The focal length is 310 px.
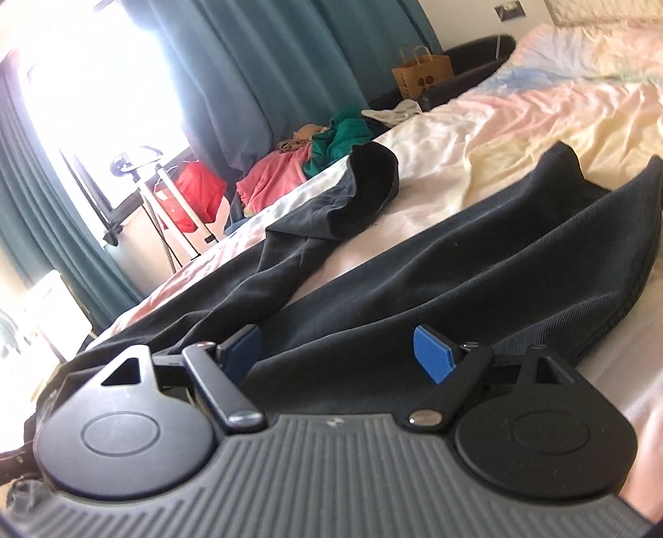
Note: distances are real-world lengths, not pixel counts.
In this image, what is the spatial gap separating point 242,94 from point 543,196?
5.055ft

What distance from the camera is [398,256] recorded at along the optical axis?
29.2 centimetres

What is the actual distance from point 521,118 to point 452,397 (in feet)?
1.855

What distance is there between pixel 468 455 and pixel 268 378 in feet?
0.633

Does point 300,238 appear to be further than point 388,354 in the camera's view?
Yes

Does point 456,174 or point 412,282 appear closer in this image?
point 412,282

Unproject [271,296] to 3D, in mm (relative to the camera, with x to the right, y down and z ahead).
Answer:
(-72, 41, 329)

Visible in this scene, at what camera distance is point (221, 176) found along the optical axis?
1438 mm

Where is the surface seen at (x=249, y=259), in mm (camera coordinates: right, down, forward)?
(-134, 1, 460)

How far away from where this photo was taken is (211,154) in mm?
1420

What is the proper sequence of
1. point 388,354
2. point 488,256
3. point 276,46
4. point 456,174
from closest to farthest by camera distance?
point 388,354
point 488,256
point 456,174
point 276,46

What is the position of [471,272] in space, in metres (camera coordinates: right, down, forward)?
(0.110, 0.011, 0.240)

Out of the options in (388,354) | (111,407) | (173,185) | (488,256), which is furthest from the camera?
(173,185)

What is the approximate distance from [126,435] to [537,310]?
21.1 centimetres

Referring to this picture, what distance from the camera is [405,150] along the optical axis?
1.870 ft

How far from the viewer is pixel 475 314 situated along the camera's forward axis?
0.175m

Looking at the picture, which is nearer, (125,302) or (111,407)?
(111,407)

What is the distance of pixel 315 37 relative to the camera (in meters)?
1.372

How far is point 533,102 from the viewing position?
1.583 feet

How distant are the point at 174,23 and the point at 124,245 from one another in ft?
4.272

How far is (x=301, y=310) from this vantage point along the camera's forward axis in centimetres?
30.8

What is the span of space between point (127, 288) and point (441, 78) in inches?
83.30

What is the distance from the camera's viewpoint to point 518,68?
0.670m
